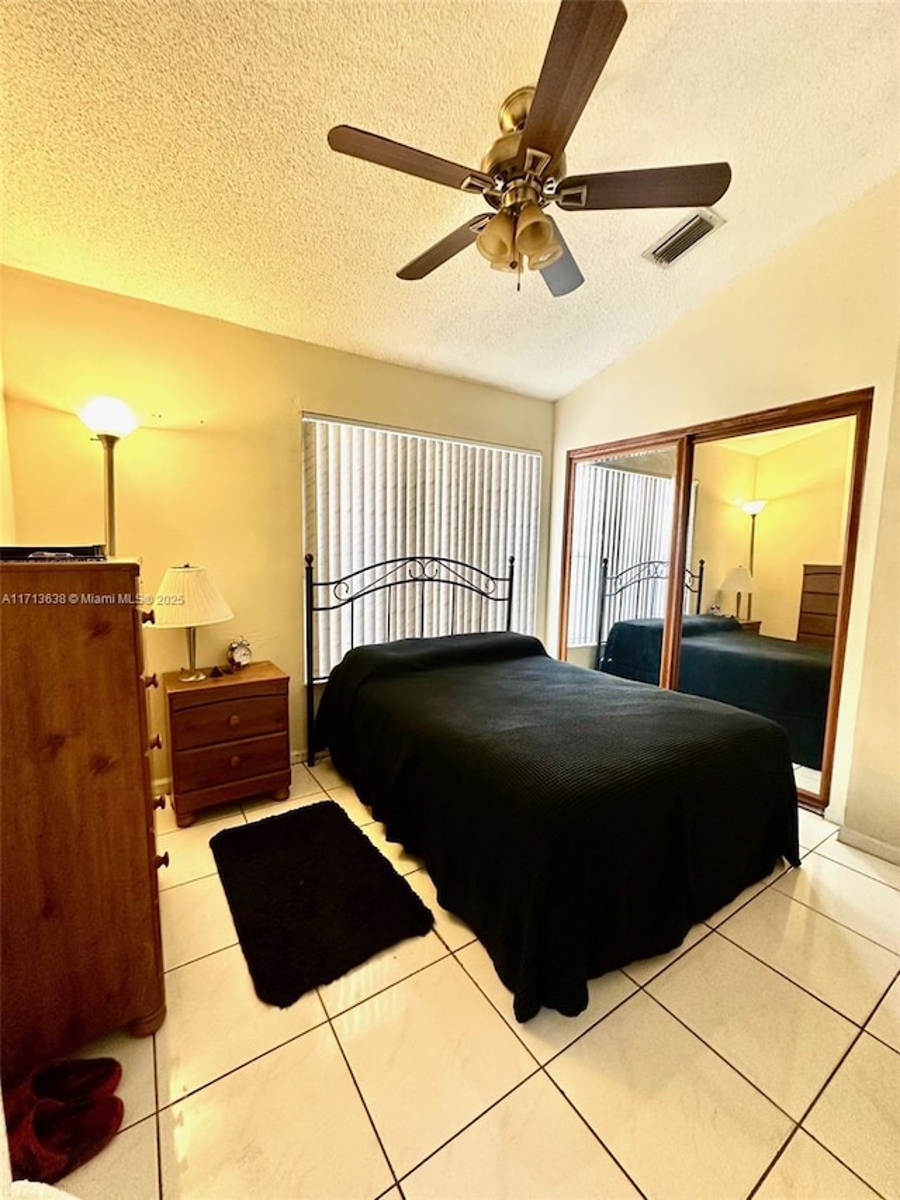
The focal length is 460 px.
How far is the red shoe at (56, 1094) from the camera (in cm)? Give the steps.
Edges: (6, 1096), (121, 1082)
Physical size across the view ≈ 28.2 cm
Apparent size = sqrt((121 - 6)^2 + (1096 - 1082)^2) = 116 px
Depth = focal length * physical size / apparent size = 460 * 28.2 / 116 = 111.8 cm
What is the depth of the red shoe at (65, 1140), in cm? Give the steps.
Edges: (6, 1122), (122, 1122)
Physical size across the view ≈ 25.7 cm
Apparent size = 122 - 6 = 116 px
Depth = focal length * physical size / apparent size = 460 * 25.7 / 116 = 101.9 cm
